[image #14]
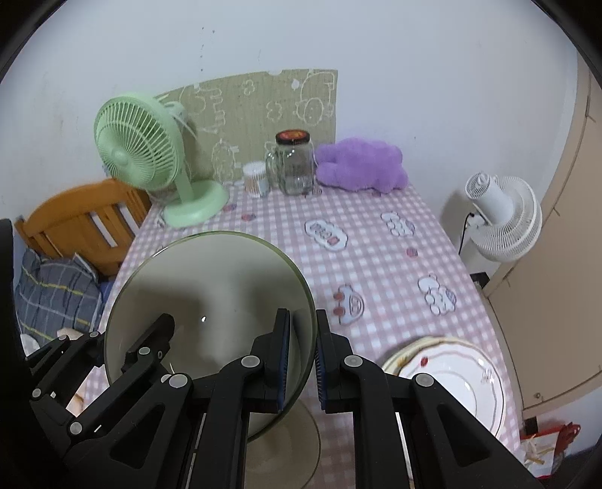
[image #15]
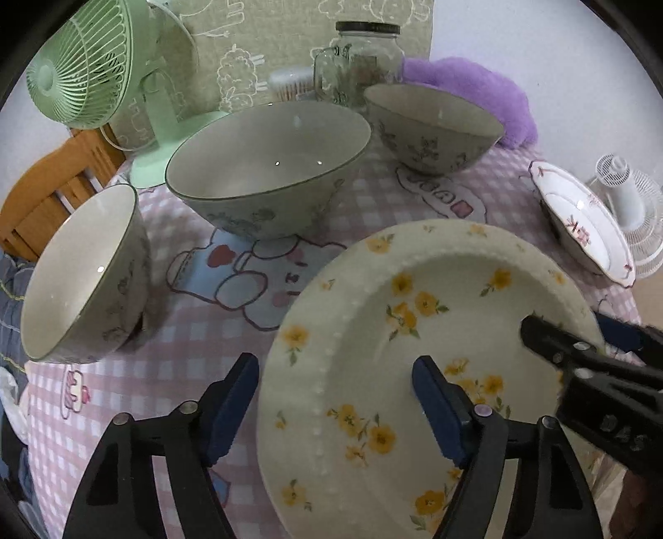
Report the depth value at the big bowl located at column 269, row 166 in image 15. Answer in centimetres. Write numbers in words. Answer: Seventeen centimetres
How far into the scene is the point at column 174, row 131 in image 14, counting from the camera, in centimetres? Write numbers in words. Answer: Twenty-nine centimetres
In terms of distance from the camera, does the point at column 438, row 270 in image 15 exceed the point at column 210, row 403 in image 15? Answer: Yep
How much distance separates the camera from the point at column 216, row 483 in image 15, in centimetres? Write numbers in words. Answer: Ten centimetres
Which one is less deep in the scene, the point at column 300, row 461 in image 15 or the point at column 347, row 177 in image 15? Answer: The point at column 300, row 461 in image 15
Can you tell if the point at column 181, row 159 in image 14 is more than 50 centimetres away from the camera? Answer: Nope
